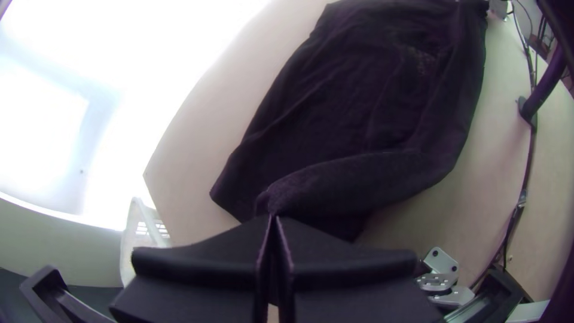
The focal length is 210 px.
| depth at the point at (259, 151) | 33.7cm |
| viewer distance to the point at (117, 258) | 79.7cm |
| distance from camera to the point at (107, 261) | 75.4cm |
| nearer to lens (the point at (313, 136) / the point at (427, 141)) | the point at (427, 141) |
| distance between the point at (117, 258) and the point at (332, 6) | 137.4cm |
